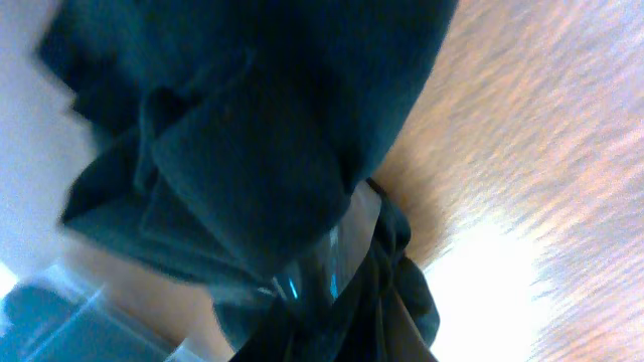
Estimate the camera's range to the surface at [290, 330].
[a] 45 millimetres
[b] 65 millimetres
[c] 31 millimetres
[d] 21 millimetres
b
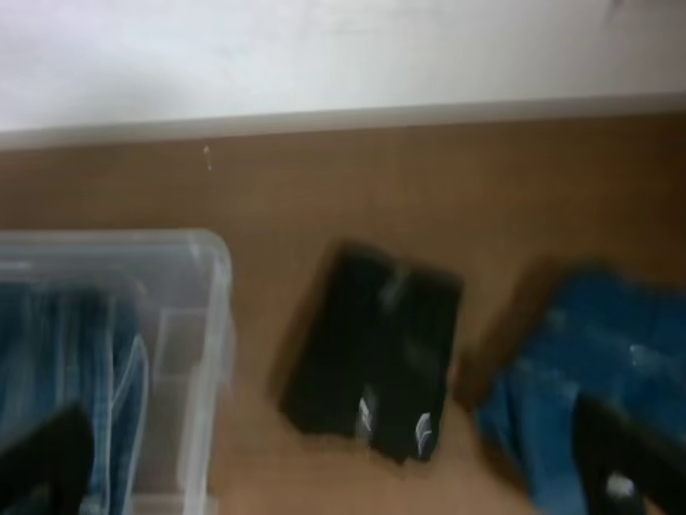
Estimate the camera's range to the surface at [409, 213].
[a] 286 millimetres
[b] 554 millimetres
b
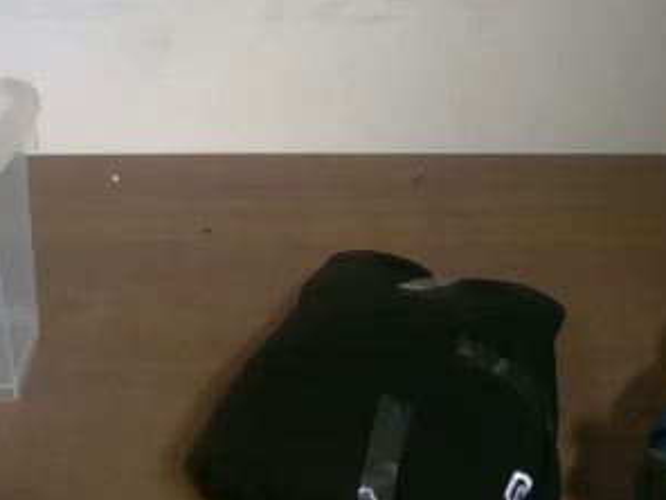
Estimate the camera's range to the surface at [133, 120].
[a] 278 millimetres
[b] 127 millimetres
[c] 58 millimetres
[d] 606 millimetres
d
